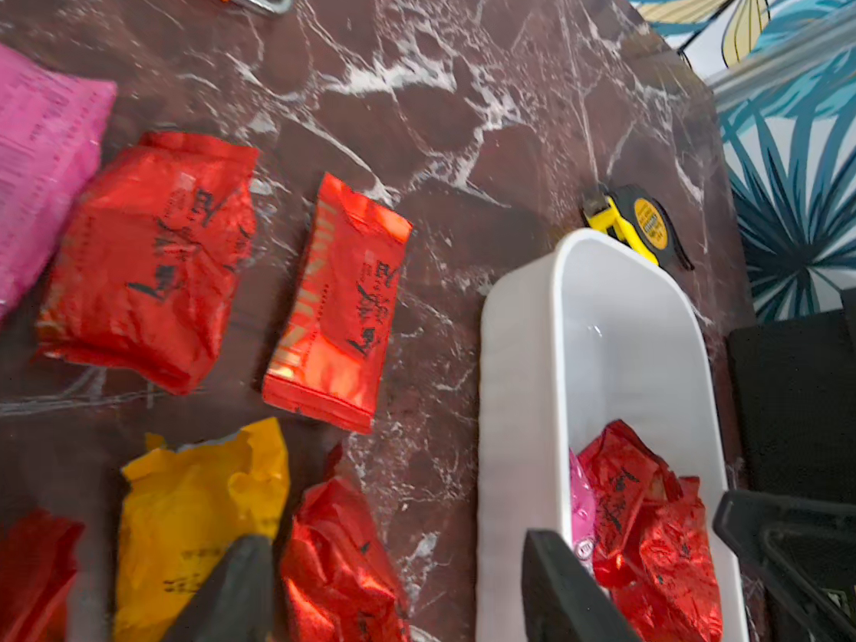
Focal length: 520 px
- Is a 7.5in forward movement of the gripper going to overshoot the red sachet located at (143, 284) with the fingertips?
A: Yes
B: No
- A
- Relative to the yellow tea bag located at (209, 495), is the gripper positioned on the left or the right in this image?
A: left
B: right
- B
- right or left: the red tea bag located at (343, 587) position relative to gripper in the photo?
A: right
B: left
- B
- I'm trying to figure out the layout here. Is the red tea bag located at (343, 587) on the left or the right of the red sachet in the photo?
A: right
B: left
- A
